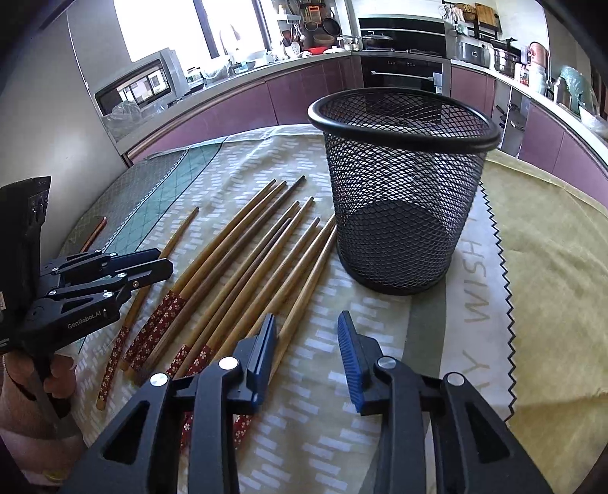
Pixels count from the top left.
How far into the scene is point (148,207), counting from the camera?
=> 10.6 in
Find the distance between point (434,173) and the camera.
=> 2.7 in
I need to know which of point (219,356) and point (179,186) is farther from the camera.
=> point (179,186)
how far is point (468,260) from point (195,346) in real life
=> 7.5 in
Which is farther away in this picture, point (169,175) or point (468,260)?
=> point (169,175)
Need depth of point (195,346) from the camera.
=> 5.1 in
